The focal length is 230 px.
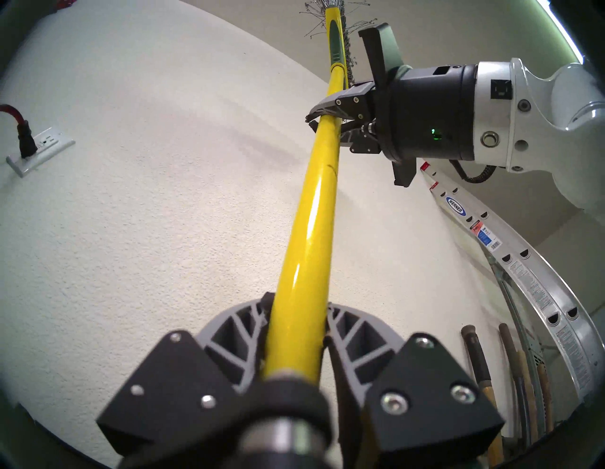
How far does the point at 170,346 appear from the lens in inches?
2.74

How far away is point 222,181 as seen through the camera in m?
0.443

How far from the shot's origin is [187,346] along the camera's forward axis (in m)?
0.071

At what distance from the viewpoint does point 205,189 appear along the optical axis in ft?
1.330

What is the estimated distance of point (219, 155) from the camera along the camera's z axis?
0.485 meters

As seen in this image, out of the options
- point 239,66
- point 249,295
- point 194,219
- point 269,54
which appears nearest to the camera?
point 249,295

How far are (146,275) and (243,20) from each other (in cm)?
215.6

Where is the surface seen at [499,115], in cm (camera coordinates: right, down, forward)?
(11.6, -6.8, 11.0)

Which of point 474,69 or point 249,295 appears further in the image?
point 249,295

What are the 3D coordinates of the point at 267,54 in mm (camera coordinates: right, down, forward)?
(-214, -1179, 1385)

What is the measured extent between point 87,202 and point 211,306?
0.743 feet

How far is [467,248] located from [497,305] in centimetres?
31.5

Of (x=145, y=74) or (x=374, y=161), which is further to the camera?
(x=374, y=161)

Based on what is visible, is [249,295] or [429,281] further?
[429,281]

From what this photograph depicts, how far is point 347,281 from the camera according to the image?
459mm

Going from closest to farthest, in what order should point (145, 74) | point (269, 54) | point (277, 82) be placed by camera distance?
point (145, 74) < point (277, 82) < point (269, 54)

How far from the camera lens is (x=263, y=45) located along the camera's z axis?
1.514m

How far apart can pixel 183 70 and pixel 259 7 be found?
1.445 meters

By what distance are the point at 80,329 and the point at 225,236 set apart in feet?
0.745

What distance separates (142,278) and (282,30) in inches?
81.17

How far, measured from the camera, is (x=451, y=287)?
71.7cm

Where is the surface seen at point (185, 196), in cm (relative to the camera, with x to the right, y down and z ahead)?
(-19.1, -6.2, 37.2)

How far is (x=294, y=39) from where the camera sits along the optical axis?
1578mm
